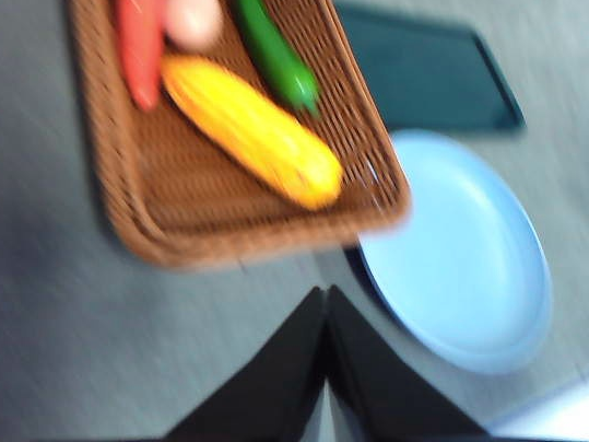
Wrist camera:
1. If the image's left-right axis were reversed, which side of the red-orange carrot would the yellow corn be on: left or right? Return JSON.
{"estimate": "left"}
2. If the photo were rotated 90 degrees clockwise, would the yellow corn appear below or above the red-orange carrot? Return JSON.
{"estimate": "below"}
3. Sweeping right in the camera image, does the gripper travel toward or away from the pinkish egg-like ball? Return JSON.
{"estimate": "away from"}
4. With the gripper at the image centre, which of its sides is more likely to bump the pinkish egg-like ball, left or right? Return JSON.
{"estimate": "left"}
